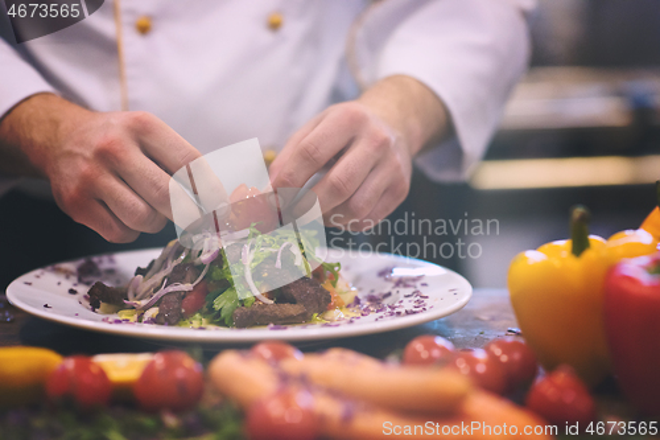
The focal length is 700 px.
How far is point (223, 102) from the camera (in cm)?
61.2
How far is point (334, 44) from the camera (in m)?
0.687
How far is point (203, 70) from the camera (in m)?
0.600
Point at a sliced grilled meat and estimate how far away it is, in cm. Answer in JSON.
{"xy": [291, 312], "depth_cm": 46.0}
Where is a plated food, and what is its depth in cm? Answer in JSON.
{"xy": [229, 286], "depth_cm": 48.3}
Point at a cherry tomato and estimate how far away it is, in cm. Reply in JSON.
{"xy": [561, 398], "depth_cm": 31.6}
